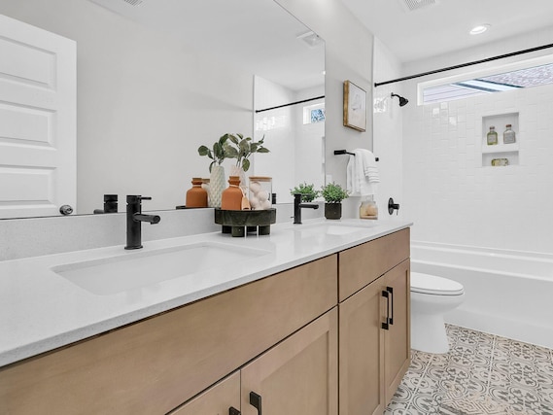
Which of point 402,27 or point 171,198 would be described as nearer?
point 171,198

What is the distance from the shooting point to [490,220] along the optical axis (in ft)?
10.2

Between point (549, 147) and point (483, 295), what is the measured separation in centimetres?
160

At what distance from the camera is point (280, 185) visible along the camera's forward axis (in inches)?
70.0

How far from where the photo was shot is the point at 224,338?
0.63m

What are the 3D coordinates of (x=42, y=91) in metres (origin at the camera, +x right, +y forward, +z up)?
(-0.62, 0.86, 0.31)

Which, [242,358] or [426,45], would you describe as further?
[426,45]

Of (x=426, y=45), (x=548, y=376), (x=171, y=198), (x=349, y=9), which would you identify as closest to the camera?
(x=171, y=198)

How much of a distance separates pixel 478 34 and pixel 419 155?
124cm

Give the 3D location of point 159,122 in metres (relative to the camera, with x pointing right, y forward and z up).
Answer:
(-0.42, 1.15, 0.30)

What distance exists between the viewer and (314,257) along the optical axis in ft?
2.94

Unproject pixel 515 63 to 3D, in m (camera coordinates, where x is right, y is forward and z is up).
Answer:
(2.30, 2.96, 1.38)

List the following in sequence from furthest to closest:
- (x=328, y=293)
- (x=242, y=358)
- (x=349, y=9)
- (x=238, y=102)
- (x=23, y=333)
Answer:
1. (x=349, y=9)
2. (x=238, y=102)
3. (x=328, y=293)
4. (x=242, y=358)
5. (x=23, y=333)

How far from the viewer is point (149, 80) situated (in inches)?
44.0

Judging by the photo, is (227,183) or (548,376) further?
(548,376)

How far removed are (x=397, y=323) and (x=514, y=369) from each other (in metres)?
0.95

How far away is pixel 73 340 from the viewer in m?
0.41

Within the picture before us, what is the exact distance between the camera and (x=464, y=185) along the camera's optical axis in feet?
10.7

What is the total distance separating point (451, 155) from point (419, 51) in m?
1.14

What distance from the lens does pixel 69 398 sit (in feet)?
1.36

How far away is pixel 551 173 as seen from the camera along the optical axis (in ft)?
9.15

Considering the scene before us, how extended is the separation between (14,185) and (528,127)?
147 inches

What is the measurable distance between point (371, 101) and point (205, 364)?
8.90ft
